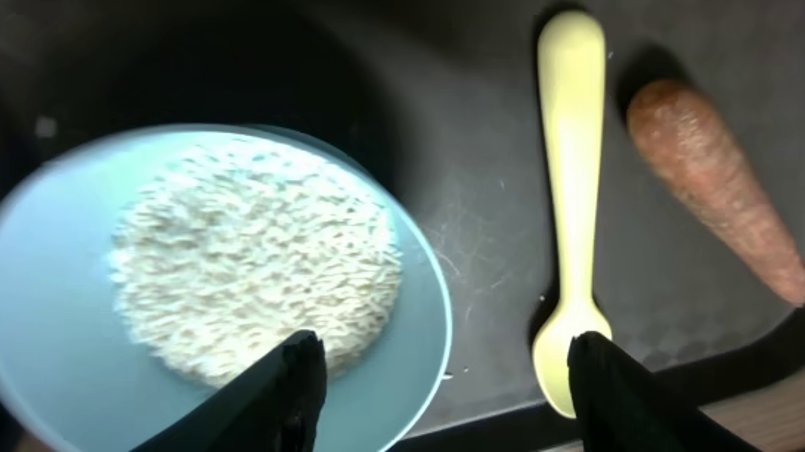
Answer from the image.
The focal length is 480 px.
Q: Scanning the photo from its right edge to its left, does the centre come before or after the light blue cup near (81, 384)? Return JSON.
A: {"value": "before"}
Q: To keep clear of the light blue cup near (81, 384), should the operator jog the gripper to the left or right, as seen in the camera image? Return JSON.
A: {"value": "right"}
